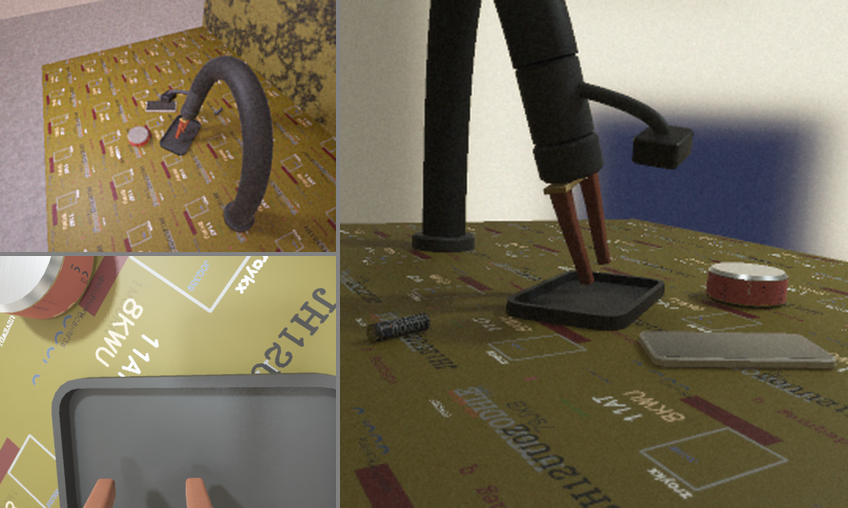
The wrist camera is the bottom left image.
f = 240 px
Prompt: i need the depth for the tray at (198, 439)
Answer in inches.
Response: 5.8 inches

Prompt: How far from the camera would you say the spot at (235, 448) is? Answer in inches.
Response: 5.6 inches

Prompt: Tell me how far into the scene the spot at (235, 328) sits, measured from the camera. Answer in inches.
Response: 5.5 inches

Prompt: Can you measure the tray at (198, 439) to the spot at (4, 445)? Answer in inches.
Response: 6.5 inches

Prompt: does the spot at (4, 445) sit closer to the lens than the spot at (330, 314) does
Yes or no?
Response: no

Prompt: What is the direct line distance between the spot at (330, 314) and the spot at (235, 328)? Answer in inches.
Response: 1.9 inches

